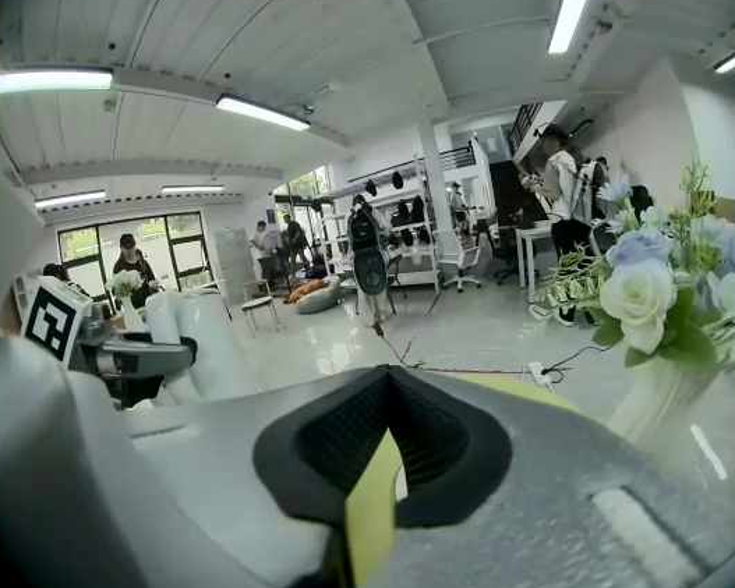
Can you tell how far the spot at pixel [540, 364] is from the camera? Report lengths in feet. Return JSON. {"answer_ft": 3.5}
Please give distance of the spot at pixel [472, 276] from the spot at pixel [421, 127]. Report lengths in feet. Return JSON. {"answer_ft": 8.1}
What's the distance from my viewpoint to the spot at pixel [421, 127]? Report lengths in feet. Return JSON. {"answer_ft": 8.5}
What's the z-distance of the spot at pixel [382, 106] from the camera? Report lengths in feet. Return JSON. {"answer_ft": 7.8}
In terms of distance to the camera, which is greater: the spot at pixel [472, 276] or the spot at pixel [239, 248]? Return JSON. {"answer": "spot at pixel [239, 248]"}
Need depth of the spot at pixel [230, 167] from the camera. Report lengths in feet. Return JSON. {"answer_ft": 11.0}
